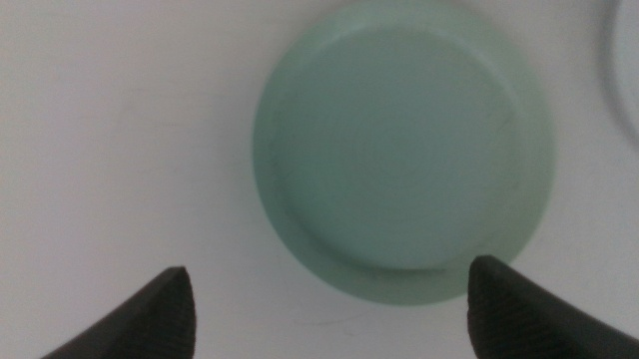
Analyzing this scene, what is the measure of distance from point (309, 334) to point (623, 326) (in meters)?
0.204

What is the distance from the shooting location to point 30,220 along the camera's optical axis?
0.257m

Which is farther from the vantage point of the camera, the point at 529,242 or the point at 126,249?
the point at 529,242

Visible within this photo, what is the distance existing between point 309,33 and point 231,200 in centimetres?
11.1

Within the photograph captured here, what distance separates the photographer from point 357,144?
0.274 metres

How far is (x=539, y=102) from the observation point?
0.962 ft

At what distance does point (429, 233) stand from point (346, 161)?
0.069 meters

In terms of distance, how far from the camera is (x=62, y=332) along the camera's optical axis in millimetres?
257

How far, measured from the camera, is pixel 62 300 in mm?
257

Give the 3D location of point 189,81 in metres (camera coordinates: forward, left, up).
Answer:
(0.270, 0.077, 0.059)

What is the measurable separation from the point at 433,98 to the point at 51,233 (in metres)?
0.238

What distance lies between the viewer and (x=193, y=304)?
0.396 feet

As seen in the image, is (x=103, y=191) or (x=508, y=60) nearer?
(x=103, y=191)

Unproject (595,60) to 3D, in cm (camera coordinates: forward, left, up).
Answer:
(29.5, -17.9, 7.8)

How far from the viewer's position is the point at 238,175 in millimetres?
272

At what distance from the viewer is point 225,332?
0.873ft
